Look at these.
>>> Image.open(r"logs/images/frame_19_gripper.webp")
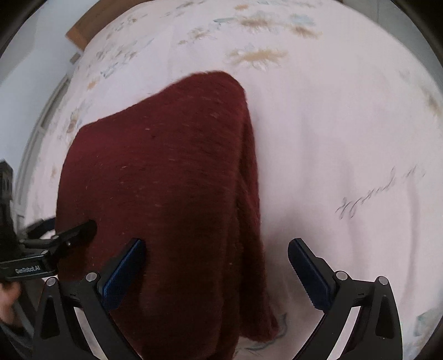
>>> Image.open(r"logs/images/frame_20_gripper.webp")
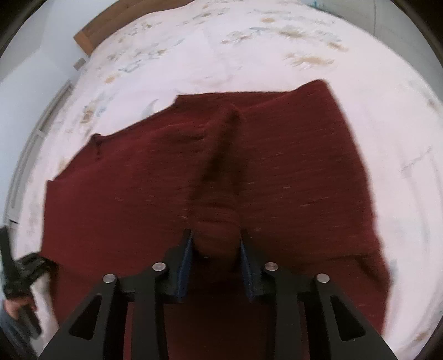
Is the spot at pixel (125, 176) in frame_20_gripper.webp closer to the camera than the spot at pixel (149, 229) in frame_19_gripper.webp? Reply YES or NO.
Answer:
NO.
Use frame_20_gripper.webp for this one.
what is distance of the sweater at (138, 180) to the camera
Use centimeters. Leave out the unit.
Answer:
15.6
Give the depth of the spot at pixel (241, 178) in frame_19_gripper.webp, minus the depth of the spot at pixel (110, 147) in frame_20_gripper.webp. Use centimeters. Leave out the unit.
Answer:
-9.7
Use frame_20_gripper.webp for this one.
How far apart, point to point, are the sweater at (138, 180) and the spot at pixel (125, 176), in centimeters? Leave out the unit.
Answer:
2.5
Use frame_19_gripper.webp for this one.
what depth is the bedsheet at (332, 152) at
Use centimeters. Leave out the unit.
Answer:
12.2
